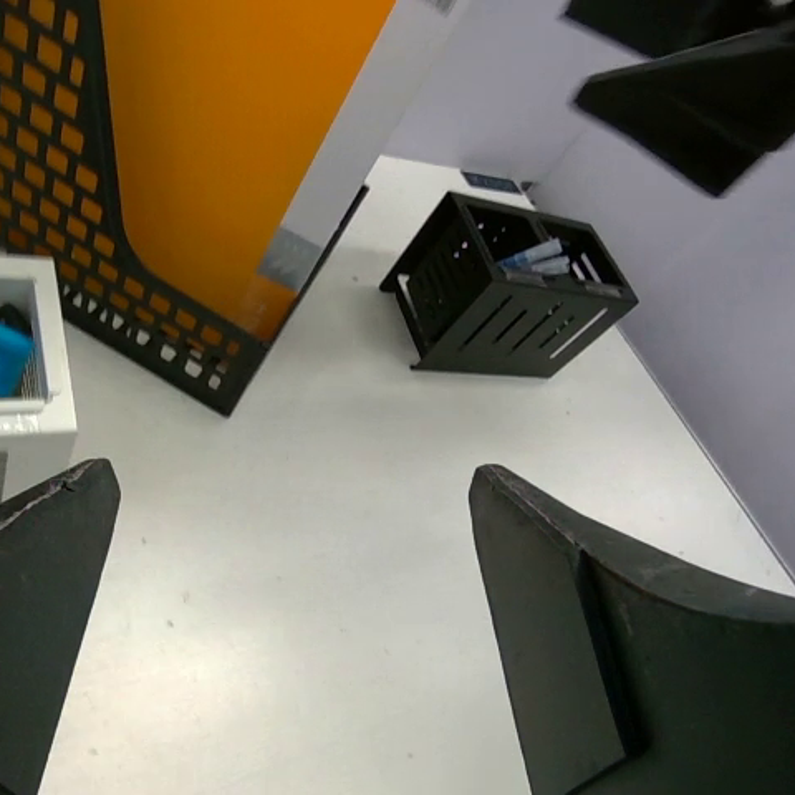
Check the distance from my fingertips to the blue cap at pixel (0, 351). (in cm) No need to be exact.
It's 23 centimeters.
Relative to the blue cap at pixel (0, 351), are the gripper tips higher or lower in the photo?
In the photo, the gripper tips appear lower than the blue cap at pixel (0, 351).
